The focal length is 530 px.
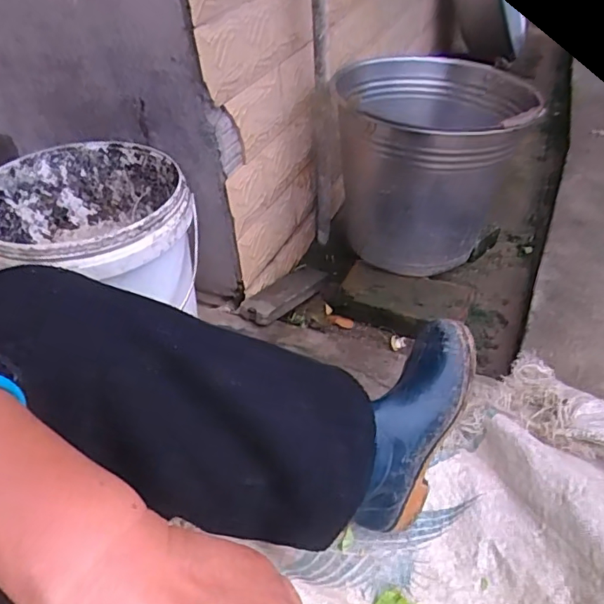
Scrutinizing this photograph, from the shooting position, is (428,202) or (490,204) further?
(490,204)

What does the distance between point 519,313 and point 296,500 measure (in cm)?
58.7

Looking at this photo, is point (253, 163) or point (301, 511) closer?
point (301, 511)

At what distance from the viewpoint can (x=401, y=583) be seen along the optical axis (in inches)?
21.19

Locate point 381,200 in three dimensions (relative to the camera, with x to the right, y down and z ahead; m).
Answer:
(0.125, -0.159, 0.830)

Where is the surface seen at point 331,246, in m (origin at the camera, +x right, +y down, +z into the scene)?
(0.057, -0.107, 1.017)

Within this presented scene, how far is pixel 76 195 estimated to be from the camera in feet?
2.536

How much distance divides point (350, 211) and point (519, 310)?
0.335 m

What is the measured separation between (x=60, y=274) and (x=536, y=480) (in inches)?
19.94

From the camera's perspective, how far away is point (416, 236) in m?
0.805

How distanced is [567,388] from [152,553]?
0.593 metres

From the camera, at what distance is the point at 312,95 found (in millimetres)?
865

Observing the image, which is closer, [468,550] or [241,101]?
[468,550]

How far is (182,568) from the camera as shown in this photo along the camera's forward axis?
0.201 metres

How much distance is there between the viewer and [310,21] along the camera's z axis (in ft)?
2.411

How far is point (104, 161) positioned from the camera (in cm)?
74.8

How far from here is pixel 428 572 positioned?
1.782ft

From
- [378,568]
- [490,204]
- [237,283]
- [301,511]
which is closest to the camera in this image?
[301,511]

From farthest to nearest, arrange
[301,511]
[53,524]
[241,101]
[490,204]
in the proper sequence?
[490,204] > [241,101] > [301,511] > [53,524]

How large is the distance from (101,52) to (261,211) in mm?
299

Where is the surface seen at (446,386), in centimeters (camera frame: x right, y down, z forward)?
(14.3, 8.4, 52.5)

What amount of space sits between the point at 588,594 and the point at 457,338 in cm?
25.1

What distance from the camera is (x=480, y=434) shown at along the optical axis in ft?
2.060
